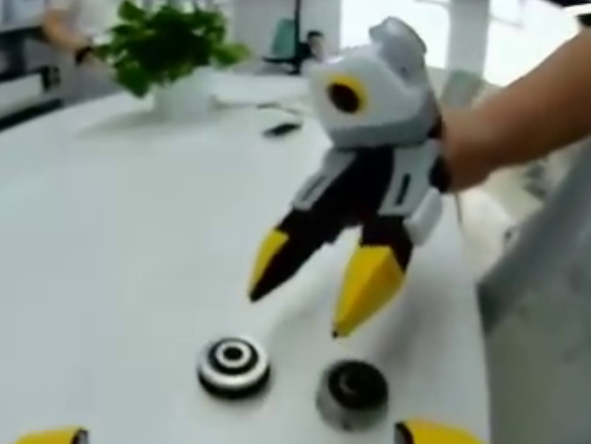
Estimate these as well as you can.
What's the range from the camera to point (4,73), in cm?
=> 183.7 centimetres.
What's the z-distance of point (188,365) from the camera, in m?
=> 0.208 metres.
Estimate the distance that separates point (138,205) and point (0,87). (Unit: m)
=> 2.335 metres.
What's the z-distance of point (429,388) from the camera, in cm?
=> 21.0 centimetres.
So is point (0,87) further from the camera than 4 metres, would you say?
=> No.
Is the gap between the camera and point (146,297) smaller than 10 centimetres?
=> No.
